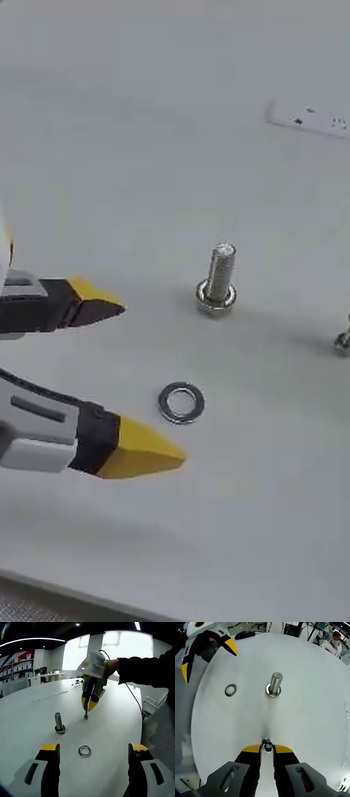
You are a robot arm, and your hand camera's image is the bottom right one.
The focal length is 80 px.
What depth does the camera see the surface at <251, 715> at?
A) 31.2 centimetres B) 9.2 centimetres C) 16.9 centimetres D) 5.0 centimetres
C

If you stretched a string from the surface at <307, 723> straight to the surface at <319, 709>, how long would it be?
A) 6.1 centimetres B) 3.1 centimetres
A

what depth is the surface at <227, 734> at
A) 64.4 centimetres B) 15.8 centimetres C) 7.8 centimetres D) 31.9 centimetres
B

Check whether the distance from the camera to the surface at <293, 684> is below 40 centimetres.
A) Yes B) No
A

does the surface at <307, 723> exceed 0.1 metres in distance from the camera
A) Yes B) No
A

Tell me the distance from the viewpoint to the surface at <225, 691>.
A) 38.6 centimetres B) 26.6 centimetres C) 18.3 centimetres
C

